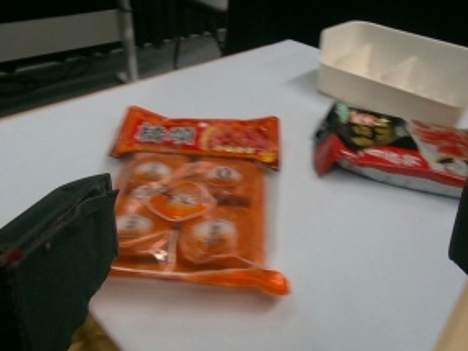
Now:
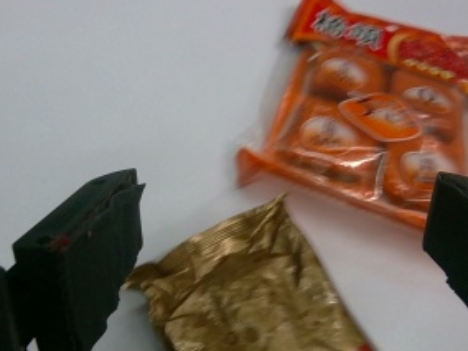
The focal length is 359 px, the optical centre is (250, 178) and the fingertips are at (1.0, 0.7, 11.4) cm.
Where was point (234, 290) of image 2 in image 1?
out of view
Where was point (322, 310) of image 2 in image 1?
out of view
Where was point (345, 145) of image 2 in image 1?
[141, 234]
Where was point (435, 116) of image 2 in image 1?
[230, 188]
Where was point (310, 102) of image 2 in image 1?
[121, 205]
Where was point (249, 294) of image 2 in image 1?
out of view
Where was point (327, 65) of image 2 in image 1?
[139, 169]
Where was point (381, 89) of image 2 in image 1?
[184, 178]
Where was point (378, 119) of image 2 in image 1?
[174, 204]
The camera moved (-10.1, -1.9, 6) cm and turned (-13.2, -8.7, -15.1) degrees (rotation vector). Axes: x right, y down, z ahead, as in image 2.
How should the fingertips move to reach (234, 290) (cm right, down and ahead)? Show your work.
Same point in image 1: out of view, so can't triangulate
Depth by eye ≈ 16.1 cm
Right of the camera = (x - centre x) × depth / focal length = (234 - 250) × 16.1 / 359 = -0.7 cm
Down from the camera = (y - centre y) × depth / focal length = (290 - 178) × 16.1 / 359 = 5.0 cm
From the fingertips = (right, down, depth) - fingertips = (-0.7, 5.0, 16.1) - (1.0, 0.7, 11.4) = (-1.7, 4.3, 4.7) cm
Between the fingers? no
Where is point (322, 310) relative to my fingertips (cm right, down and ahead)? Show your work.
Same point in image 1: out of view, so can't triangulate
Depth by eye ≈ 15.8 cm
Right of the camera = (x - centre x) × depth / focal length = (322 - 250) × 15.8 / 359 = 3.2 cm
Down from the camera = (y - centre y) × depth / focal length = (310 - 178) × 15.8 / 359 = 5.8 cm
From the fingertips = (right, down, depth) - fingertips = (3.2, 5.8, 15.8) - (1.0, 0.7, 11.4) = (2.2, 5.1, 4.4) cm
Between the fingers? no
